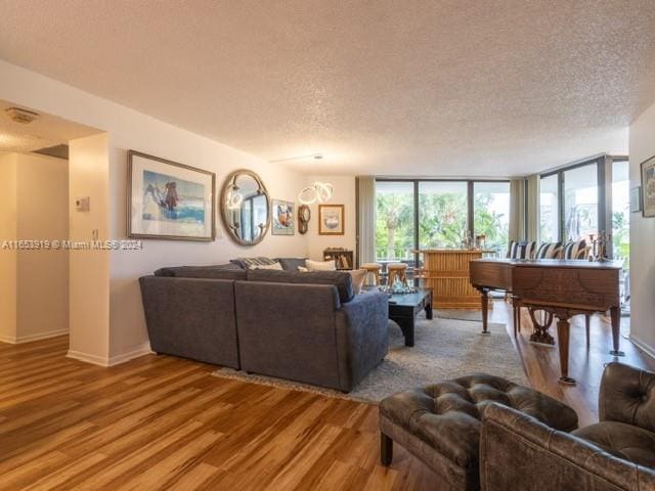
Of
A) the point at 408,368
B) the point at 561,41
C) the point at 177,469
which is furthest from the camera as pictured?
the point at 408,368

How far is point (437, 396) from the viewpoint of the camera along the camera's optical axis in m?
1.69

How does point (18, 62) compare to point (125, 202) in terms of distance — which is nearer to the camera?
point (18, 62)

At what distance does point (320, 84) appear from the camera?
112 inches

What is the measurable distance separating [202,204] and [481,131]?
3.42 meters

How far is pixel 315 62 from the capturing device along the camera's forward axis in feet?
8.21

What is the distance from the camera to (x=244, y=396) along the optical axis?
97.6 inches

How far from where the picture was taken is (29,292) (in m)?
4.07

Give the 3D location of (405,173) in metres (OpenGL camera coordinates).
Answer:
(1.50, 1.38, -6.70)

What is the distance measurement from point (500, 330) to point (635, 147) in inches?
97.5

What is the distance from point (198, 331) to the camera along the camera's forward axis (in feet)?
10.1

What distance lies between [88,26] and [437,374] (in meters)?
3.38

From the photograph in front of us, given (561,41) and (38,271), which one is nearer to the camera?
(561,41)

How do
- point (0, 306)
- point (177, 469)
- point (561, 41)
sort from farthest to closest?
point (0, 306) → point (561, 41) → point (177, 469)

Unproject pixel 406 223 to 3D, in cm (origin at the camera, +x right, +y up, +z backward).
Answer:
(163, 45, -718)

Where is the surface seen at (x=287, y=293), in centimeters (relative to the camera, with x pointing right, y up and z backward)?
(-30, -35, -257)

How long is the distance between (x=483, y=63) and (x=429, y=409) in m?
2.36

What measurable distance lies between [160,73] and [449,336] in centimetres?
378

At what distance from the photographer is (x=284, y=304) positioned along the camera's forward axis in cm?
259

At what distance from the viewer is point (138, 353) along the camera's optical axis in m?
3.41

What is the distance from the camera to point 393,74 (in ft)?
8.78

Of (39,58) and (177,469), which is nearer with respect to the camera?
(177,469)

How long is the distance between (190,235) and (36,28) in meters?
2.27
